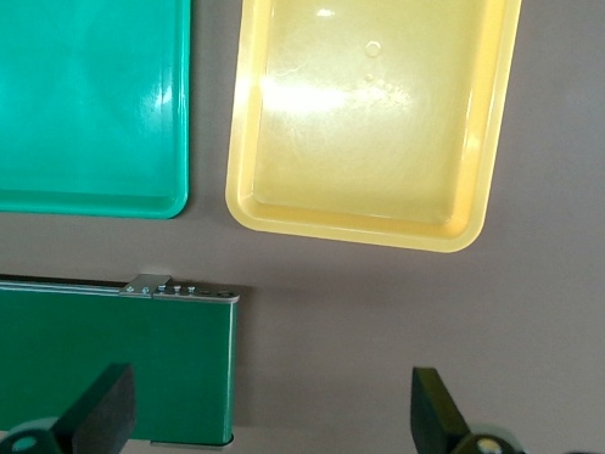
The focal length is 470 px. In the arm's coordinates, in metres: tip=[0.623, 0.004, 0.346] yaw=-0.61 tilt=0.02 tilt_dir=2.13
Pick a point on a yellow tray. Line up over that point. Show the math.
Yellow tray: pixel (382, 15)
Where the gripper would land: (301, 231)
Offset right in the image ≈ 0.085 m
Offset up in the image ≈ 0.218 m
Image right, in the arm's axes = (cos(yaw), sin(yaw)) = (cos(-0.61), sin(-0.61)) = (0.820, -0.573)
Image up, in the arm's axes = (-sin(yaw), cos(yaw)) = (0.573, 0.820)
Move = offset right × image right + offset up × image up = 0.085 × (0.820, -0.573) + 0.218 × (0.573, 0.820) = (0.195, 0.130) m
New position = tip + move = (0.623, 0.004) + (0.195, 0.130) = (0.818, 0.134) m
Distance to move = √(0.195² + 0.130²) = 0.234 m
Lined up to begin with (within 0.02 m)? 0.234 ≥ 0.02, so no
